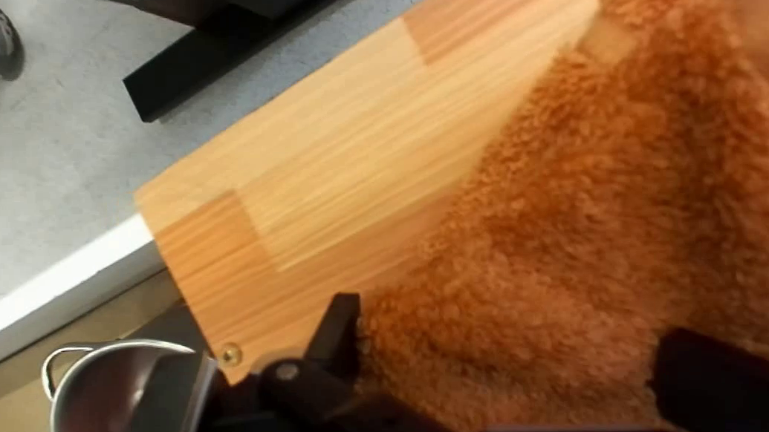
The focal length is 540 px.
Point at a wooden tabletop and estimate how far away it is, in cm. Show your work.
Location: (334, 180)
Opposite edges: (181, 293), (588, 24)
Span in pixels = √((588 - 181)² + (293 - 24)²) = 488 px
True span ≈ 14.6 cm
Distance from the camera = focal length × true span / span in pixels = 540 × 14.6 / 488 = 16.2 cm
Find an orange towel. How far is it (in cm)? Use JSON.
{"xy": [572, 277], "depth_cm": 13.8}
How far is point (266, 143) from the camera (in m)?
0.17
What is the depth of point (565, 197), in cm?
13.5
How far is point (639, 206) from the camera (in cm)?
13.4
